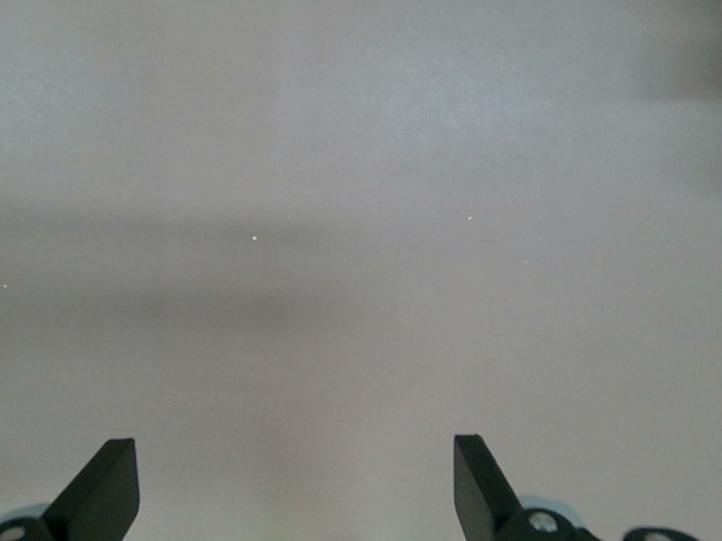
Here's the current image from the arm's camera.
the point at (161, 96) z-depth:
58 centimeters
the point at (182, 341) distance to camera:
65 centimeters
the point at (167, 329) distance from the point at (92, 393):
14 centimeters
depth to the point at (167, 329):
64 centimeters
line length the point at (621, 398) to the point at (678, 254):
18 centimeters
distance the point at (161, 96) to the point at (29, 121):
16 centimeters
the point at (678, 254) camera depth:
62 centimeters
